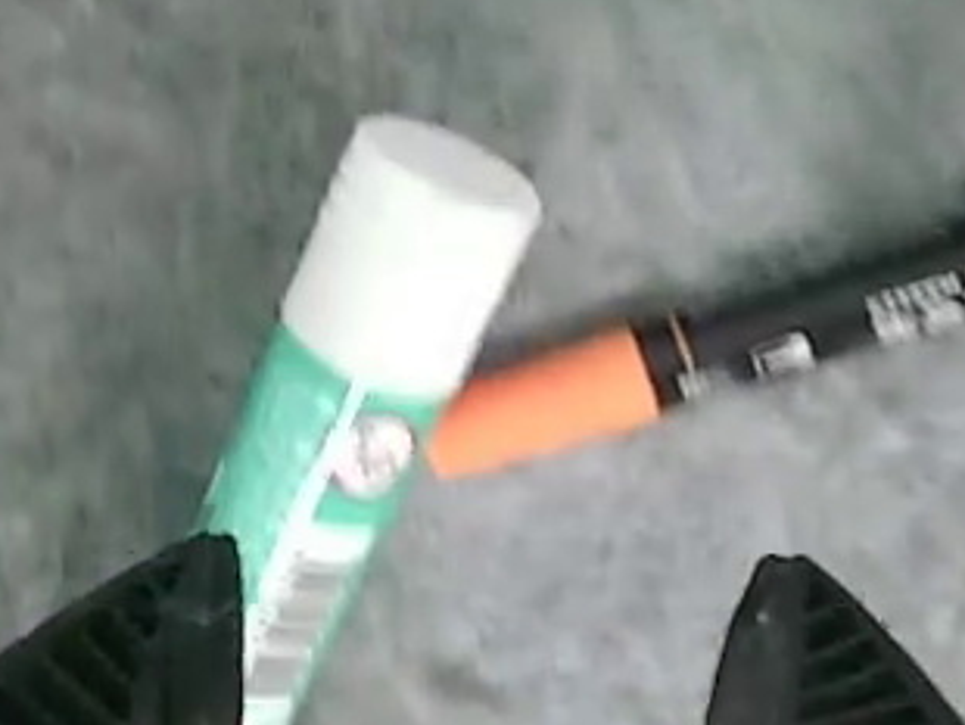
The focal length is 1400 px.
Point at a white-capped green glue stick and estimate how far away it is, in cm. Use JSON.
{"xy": [428, 222], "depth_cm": 13.5}
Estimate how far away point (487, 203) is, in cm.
13.4
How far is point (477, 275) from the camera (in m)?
0.137
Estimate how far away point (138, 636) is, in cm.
11.7
